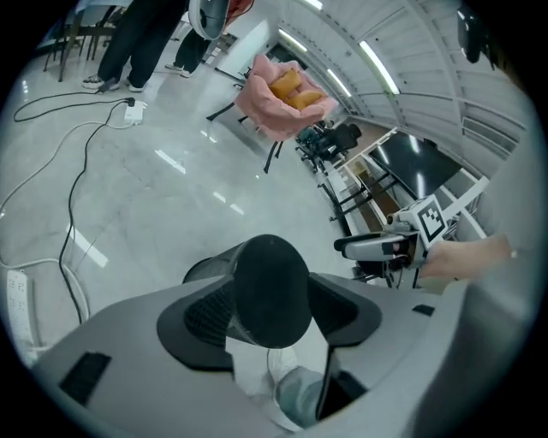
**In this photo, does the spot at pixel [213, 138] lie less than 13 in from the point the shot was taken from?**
no

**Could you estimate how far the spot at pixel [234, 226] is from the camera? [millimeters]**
The depth is 521 mm.

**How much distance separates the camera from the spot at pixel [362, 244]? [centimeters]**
Around 16 cm.

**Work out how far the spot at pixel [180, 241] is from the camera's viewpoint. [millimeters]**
Looks like 344 mm.

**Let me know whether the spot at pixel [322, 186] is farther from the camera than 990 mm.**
yes

